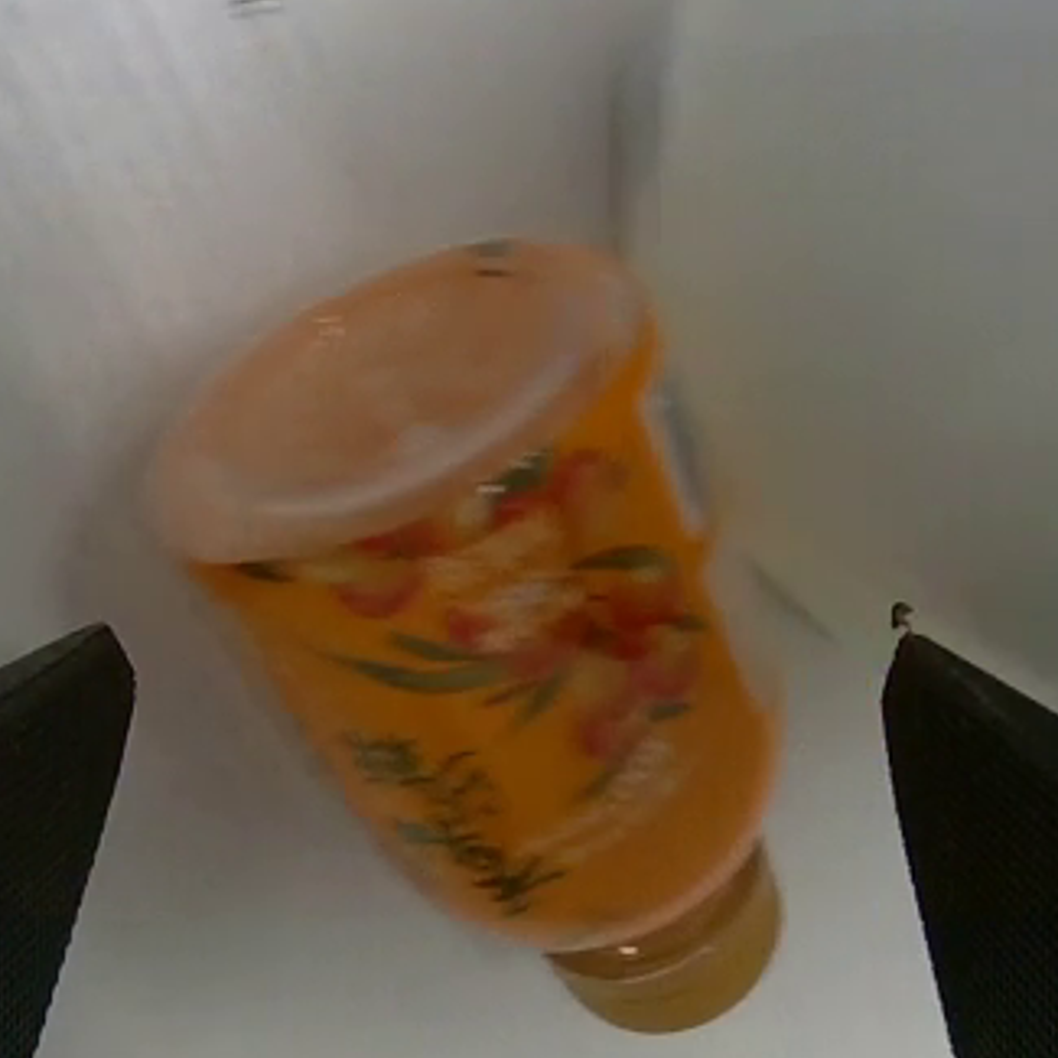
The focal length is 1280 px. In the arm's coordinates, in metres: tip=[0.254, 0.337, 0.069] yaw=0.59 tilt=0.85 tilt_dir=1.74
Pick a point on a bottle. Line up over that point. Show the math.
Bottle: pixel (493, 607)
Where the gripper would land: (500, 666)
Gap right in the picture ≈ -0.008 m
Gap up in the picture ≈ 0.010 m
Picture right, in the arm's axes = (cos(yaw), sin(yaw)) = (cos(0.59), sin(0.59)) = (0.831, 0.556)
Picture up, in the arm's axes = (-sin(yaw), cos(yaw)) = (-0.556, 0.831)
Move = gap right · picture right + gap up · picture up = -0.008 · (0.831, 0.556) + 0.010 · (-0.556, 0.831) = (-0.012, 0.004) m
New position = tip + move = (0.254, 0.337) + (-0.012, 0.004) = (0.242, 0.341) m
Length of the move = √((-0.012)² + 0.004²) = 0.013 m
Lined up already (within 0.02 m)? 0.013 < 0.02, so yes
